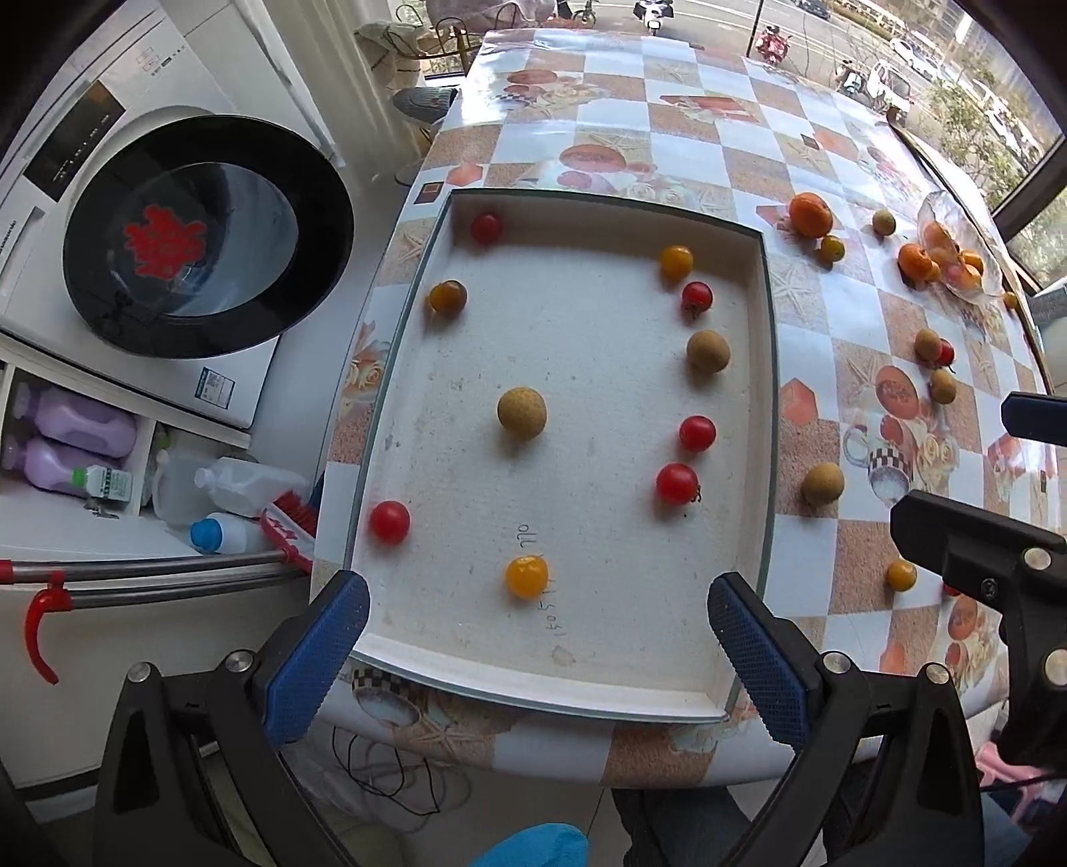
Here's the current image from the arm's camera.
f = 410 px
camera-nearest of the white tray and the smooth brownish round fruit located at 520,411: The smooth brownish round fruit
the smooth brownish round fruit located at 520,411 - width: 0.027m
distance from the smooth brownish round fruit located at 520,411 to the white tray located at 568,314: 0.077m
